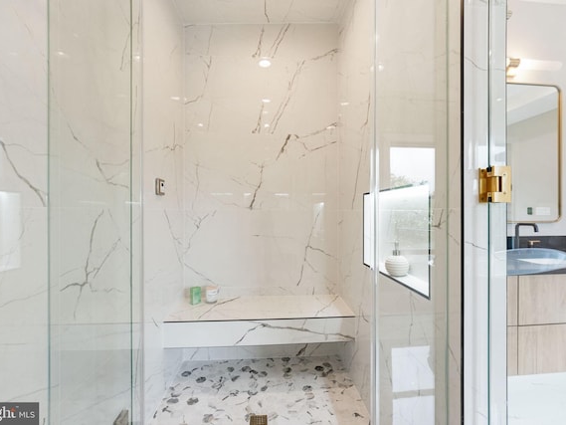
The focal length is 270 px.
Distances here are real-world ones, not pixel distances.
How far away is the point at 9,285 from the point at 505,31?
1.33 meters

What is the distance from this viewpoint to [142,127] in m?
1.40

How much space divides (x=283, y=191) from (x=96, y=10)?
4.70 ft

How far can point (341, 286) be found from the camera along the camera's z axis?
6.59 feet

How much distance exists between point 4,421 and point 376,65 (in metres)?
1.73

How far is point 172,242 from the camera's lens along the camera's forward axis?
1.82 m

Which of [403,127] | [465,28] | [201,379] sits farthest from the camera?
[201,379]

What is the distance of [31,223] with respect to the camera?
72 cm

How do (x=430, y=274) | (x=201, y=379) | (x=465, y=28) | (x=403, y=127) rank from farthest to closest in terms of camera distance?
(x=201, y=379), (x=403, y=127), (x=430, y=274), (x=465, y=28)

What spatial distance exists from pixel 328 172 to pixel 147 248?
4.44 ft

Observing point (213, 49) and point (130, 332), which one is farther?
point (213, 49)

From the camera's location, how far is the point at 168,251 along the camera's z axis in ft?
5.73

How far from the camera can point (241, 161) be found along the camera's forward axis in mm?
2103

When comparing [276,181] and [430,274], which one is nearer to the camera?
[430,274]

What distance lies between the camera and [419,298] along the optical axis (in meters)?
0.93

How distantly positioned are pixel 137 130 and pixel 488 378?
159cm

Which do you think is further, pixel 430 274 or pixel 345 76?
pixel 345 76

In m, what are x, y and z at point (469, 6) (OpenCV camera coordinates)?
(0.47, -0.52, 0.69)

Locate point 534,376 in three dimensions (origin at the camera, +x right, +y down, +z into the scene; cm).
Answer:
(62, 40, 66)

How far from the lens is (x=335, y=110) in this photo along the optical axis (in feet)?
6.94

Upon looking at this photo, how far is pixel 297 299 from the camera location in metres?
2.05

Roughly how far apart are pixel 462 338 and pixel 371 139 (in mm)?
969

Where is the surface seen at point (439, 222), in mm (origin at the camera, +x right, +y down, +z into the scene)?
(472, 30, 820)
